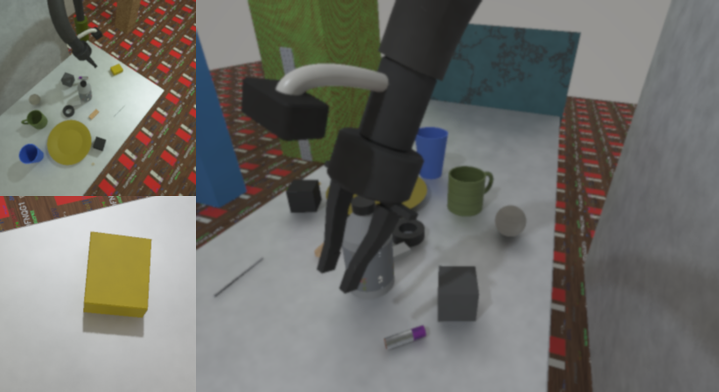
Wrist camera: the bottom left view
Say the depth of the block @ 117,275. Give it in centimeters. Close to 28.1 centimeters.
How far away does the point at 4,221 sit from the point where this was shot, in centimeters? Its depth is about 109.2 centimeters.
Checking: how far is the point at 72,372 from my camera right now, in centimeters? The camera is 28.3 centimeters from the point at 72,372.
Would you say the point at 107,222 is behind the point at 53,381, depth-wise, from the camera's view? Yes.
How far into the scene is the point at 94,240, counting from the camera, in centimeters? 28.9 centimeters from the camera.
At what distance from the camera does the point at 64,276 appear, in centimeters? Roughly 30.7 centimeters.
